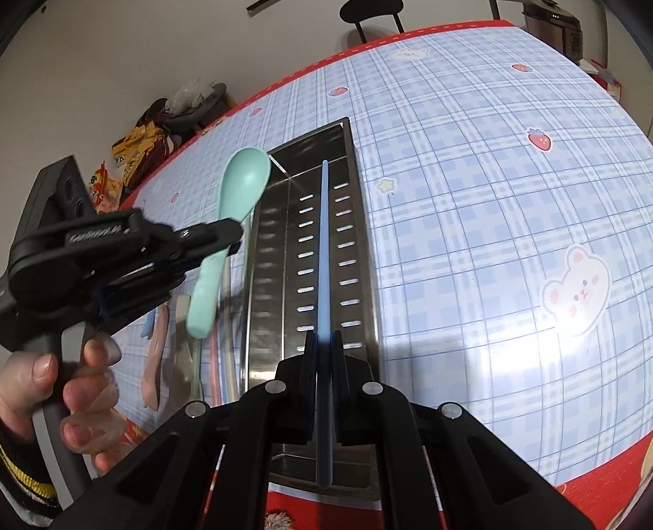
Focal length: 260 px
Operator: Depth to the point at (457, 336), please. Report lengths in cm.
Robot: 14.3 cm
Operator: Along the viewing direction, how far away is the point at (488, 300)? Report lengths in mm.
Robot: 141 mm
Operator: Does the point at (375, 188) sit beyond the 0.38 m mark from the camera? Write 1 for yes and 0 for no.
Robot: 0
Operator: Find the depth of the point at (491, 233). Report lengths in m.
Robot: 0.155 m
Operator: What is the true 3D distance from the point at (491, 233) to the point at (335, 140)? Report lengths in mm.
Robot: 161 mm
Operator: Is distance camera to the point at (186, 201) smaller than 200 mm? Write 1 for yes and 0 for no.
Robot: 0
